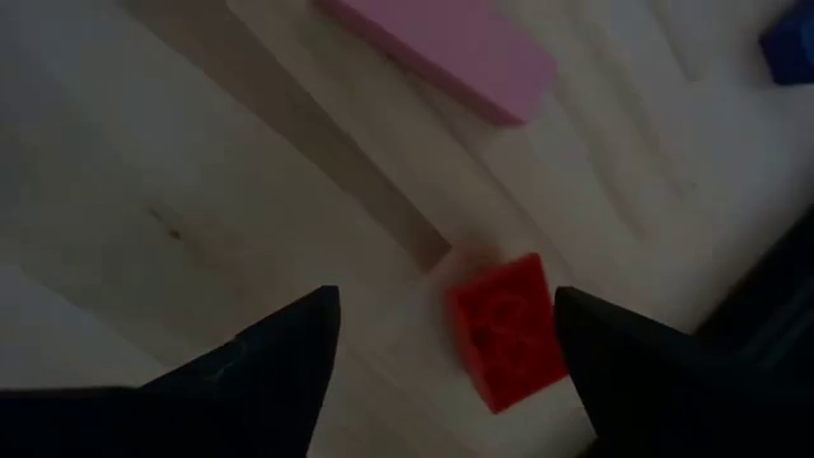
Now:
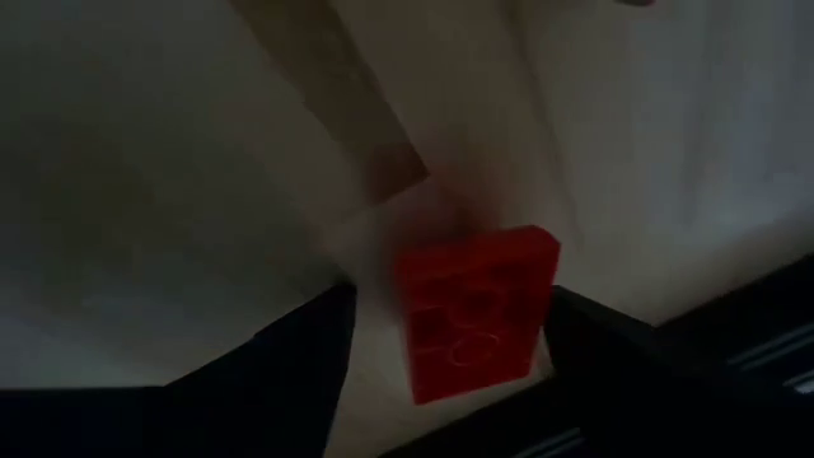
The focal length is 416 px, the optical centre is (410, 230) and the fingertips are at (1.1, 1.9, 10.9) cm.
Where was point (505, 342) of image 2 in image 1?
[535, 345]
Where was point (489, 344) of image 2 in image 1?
[524, 347]
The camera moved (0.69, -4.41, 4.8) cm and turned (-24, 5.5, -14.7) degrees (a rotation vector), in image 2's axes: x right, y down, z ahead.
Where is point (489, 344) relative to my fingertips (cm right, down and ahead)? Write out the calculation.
Same point in image 1: (524, 347)
Lens distortion: small
Corrected for the turn = (524, 347) rotated by (24, -5.5, 14.7) degrees = (469, 189)
Disparity in y = 189 − 344 = -155 px
Pixels from centre = 189 − 230 = -41 px
Depth = (focal length × move down − pixels from centre × move ahead) ÷ disparity = (416 × (-4.41) − (-41) × 4.8) ÷ (-155) = (-1834.56 − (-196.8)) ÷ (-155) = -1637.76 ÷ (-155) = 10.6 cm
Right of the camera = (x − centre x) × depth ÷ focal length = (489 − 410) × 10.6 ÷ 416 = 2.0 cm
Down from the camera = (y − centre y) × depth ÷ focal length = (344 − 230) × 10.6 ÷ 416 = 2.9 cm
From the fingertips = (right, down, depth) − fingertips = (2.0, 2.9, 10.6) − (1.1, 1.9, 10.9) = (0.9, 1.0, -0.3) cm
Is that point where the fingertips would close? yes
